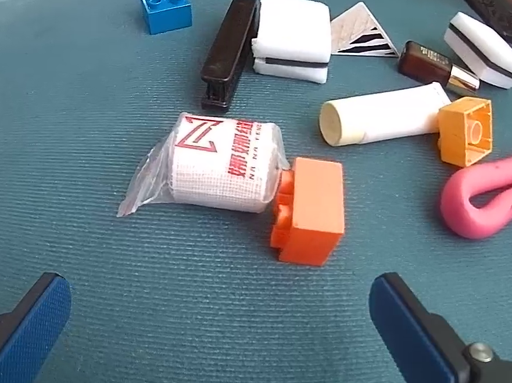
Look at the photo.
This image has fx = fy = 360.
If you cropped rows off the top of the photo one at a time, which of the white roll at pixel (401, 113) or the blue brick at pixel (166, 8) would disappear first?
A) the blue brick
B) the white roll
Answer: A
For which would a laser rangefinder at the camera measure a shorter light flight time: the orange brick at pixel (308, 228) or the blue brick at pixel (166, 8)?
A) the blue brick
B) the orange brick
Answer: B
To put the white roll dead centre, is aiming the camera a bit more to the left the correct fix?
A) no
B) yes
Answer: A
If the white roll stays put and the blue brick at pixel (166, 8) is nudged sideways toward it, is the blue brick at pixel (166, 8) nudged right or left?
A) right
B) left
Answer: A
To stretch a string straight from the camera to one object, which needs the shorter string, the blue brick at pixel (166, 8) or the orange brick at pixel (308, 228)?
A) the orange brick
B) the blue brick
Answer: A
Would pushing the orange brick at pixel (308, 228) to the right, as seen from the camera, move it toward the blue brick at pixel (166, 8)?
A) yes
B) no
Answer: B
